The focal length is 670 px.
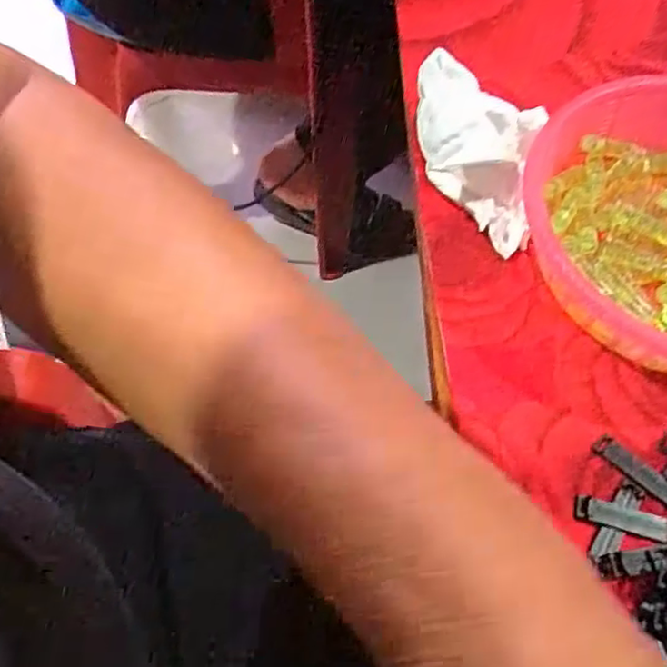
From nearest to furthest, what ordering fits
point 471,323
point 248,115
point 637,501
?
point 637,501 → point 471,323 → point 248,115

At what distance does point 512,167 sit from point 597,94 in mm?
65

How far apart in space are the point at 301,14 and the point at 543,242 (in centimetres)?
42.0

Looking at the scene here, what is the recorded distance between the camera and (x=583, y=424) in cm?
31.8

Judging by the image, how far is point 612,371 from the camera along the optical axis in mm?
328

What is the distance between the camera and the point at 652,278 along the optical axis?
34.0 cm

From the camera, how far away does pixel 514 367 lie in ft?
1.083

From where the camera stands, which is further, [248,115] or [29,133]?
[248,115]

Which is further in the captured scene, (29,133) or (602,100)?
(602,100)

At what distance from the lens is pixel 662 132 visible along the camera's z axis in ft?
1.253

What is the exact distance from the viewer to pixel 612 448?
31.3 centimetres

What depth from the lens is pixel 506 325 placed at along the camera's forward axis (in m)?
0.338

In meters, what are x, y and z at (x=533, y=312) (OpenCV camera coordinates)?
(0.101, -0.011, 0.339)

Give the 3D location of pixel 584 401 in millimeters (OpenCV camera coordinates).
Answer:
(120, 32, 322)

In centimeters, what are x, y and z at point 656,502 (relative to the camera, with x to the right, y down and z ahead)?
(14.5, 7.5, 30.1)

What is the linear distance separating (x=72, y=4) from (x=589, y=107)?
53.2 cm

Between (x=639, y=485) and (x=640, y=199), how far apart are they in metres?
0.158

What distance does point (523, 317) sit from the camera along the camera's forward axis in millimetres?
339

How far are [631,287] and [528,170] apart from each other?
0.079 metres

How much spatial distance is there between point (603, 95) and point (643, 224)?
0.071 m

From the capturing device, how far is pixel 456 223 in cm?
36.2

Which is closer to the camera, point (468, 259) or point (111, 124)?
point (111, 124)

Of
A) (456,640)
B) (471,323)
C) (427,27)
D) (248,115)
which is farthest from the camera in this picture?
(248,115)
